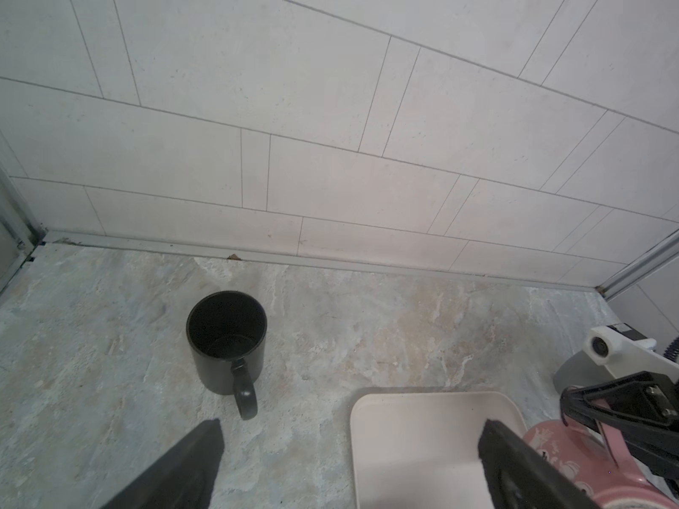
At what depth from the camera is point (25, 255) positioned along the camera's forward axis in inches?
17.43

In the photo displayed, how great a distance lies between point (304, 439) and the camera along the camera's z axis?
0.34 m

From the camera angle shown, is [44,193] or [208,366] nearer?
[208,366]

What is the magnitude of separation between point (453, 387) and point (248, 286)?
354 millimetres

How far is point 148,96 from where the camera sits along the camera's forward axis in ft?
1.16

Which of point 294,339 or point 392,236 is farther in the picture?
point 392,236

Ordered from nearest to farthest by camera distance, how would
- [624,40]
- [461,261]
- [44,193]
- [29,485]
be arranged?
[29,485]
[624,40]
[44,193]
[461,261]

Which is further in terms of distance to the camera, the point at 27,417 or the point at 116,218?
the point at 116,218

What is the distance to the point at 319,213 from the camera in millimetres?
490

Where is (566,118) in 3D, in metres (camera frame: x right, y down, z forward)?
(0.328, -0.182, 0.407)

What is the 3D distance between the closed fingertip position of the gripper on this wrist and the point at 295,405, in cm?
30.3

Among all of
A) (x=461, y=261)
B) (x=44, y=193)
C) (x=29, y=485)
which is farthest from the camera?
(x=461, y=261)

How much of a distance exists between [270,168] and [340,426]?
346 mm

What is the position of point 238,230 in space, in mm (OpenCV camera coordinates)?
(-174, -36, 501)

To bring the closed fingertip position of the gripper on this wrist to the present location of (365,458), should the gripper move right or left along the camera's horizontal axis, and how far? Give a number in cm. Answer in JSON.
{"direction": "right", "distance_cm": 2.9}

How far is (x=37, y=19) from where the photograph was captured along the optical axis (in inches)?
11.84

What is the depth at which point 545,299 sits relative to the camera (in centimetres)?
61.1

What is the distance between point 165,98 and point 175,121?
0.081ft

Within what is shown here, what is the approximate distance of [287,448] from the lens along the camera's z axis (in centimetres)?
32.7

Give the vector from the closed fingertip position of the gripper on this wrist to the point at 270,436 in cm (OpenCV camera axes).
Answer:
(-8.5, 14.7, 24.0)

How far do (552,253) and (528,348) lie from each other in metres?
0.23

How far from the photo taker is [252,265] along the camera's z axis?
1.595 feet

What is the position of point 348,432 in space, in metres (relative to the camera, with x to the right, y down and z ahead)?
(0.012, 0.214, 0.351)

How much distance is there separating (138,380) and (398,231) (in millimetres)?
437

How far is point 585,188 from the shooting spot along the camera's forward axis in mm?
495

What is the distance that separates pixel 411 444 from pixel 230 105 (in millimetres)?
462

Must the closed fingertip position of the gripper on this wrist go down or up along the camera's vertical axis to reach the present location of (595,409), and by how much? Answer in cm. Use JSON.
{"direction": "down", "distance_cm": 7.0}
